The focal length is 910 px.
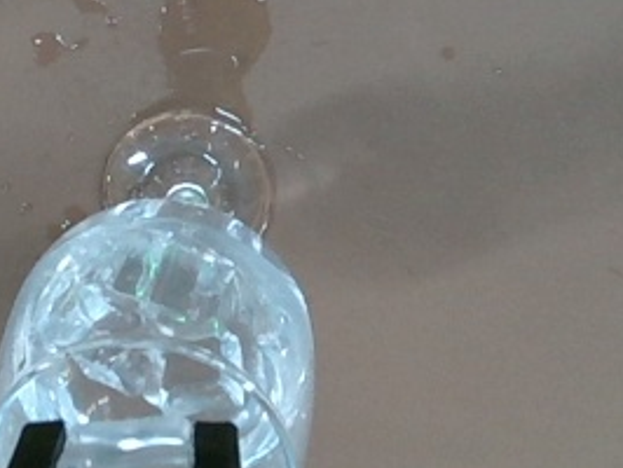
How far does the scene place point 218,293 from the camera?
0.604 ft

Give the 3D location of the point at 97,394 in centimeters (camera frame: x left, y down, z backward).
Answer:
(4.1, 3.1, -17.4)

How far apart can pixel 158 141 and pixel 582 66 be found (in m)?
0.168

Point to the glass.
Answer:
[155, 382]

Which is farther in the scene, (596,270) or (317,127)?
(596,270)

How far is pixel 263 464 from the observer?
185mm

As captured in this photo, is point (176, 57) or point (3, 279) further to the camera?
point (3, 279)

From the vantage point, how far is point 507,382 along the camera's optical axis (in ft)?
1.333

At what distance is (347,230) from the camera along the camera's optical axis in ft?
1.239

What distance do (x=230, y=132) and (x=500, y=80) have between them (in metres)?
0.107

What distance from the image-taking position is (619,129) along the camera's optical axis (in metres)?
0.372

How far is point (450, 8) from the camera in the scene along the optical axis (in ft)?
1.148

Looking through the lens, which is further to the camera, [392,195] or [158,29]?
[392,195]

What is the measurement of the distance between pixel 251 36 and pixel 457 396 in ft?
0.585

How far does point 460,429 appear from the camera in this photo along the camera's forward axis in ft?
1.355

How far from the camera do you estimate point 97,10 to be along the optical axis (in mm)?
339

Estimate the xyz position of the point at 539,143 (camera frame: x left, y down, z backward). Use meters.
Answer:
(-0.089, -0.036, -0.371)

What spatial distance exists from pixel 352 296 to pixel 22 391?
0.228 metres
